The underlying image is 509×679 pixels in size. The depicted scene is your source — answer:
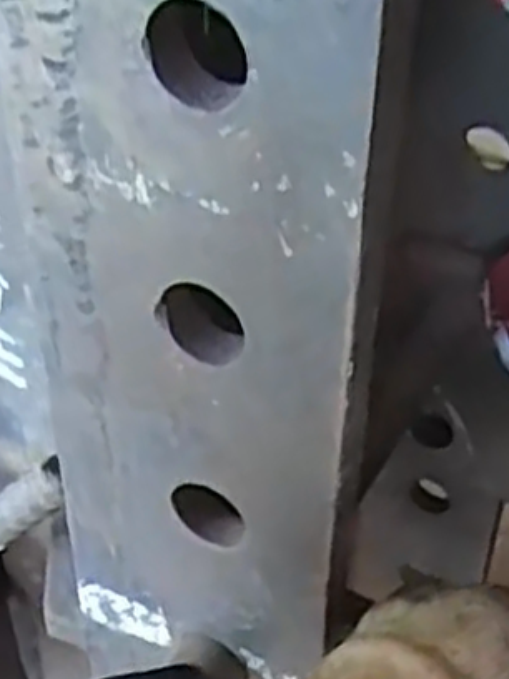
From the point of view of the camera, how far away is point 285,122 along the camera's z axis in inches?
11.91

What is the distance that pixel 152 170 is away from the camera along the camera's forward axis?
1.105 feet

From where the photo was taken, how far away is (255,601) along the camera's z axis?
1.468ft

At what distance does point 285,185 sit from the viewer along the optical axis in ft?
1.031

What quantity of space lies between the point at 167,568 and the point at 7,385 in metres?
0.170

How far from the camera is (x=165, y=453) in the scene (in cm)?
41.7

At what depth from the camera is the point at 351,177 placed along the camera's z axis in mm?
301

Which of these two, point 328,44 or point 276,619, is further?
point 276,619

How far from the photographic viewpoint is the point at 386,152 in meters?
0.303

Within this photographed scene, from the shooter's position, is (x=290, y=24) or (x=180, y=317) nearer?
(x=290, y=24)

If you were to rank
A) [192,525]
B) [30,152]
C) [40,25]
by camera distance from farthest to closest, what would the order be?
[192,525] > [30,152] > [40,25]

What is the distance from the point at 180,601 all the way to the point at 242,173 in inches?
8.78

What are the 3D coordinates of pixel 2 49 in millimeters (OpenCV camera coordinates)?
(-76, -87, 344)

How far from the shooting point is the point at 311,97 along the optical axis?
0.957 ft

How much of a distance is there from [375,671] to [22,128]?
21.4 cm

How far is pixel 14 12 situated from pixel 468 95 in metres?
0.353

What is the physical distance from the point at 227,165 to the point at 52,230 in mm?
84

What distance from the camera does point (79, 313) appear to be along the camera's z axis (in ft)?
1.303

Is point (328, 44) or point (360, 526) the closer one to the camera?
point (328, 44)

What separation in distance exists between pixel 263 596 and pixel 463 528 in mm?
407

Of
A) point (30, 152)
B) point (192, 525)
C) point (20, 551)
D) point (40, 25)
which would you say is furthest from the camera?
point (20, 551)

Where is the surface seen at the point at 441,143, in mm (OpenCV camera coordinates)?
(110, -115, 662)

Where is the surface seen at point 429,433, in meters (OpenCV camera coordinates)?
(0.114, 0.061, 0.728)
